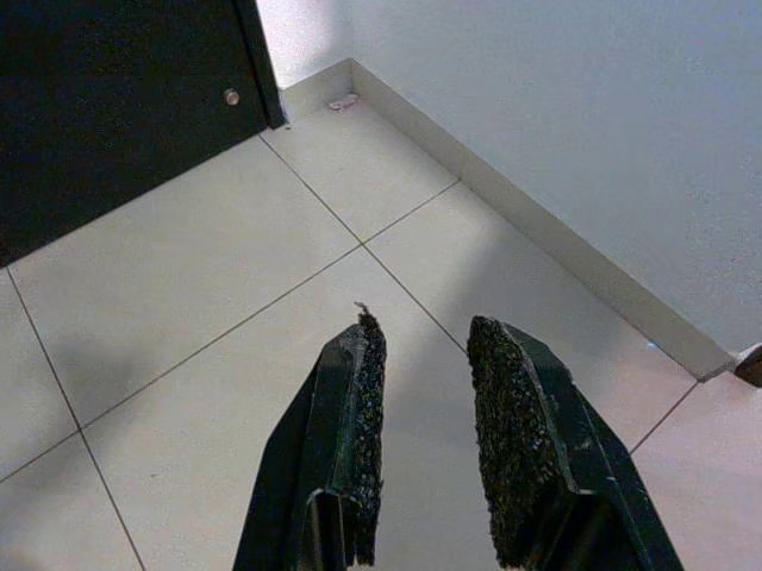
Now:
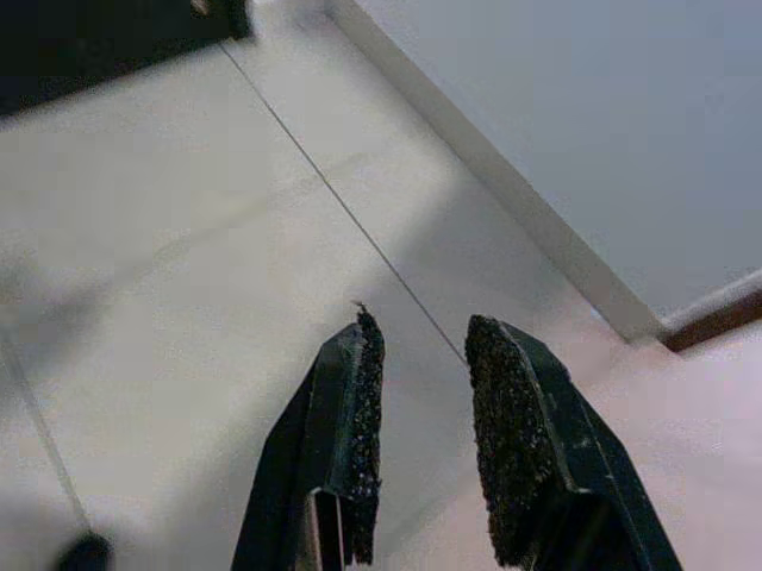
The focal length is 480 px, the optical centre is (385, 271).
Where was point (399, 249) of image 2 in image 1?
[445, 305]
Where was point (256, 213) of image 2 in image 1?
[302, 286]
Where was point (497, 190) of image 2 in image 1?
[536, 236]
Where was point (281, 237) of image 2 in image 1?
[328, 306]
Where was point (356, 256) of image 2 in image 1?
[403, 317]
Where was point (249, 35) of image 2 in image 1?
[283, 122]
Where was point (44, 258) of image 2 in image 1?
[112, 350]
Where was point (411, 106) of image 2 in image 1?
[440, 164]
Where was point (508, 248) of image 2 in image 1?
[556, 292]
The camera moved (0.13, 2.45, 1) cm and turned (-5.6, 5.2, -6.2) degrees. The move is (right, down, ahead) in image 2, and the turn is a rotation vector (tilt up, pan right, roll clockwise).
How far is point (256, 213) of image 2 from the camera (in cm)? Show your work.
In image 1: (302, 286)
Lens distortion: small
Without the rotation = (302, 286) rotated by (5.6, -5.2, 6.2) degrees = (257, 227)
Shift in y = 227 − 213 = 14 px
Pixels from centre = 227 − 271 = -44 px
Depth = (focal length × move down − pixels from centre × move ahead) / shift = (480 × 2.45 − (-44) × 1) / 14 = (1176 − (-44)) / 14 = 1220 / 14 = 87.1 cm
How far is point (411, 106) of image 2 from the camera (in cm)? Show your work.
In image 1: (440, 164)
Lens distortion: small
Without the rotation = (440, 164) rotated by (5.6, -5.2, 6.2) degrees = (411, 119)
Shift in y = 119 − 106 = 13 px
Pixels from centre = 119 − 271 = -152 px
Depth = (focal length × move down − pixels from centre × move ahead) / shift = (480 × 2.45 − (-152) × 1) / 13 = (1176 − (-152)) / 13 = 1328 / 13 = 102.2 cm
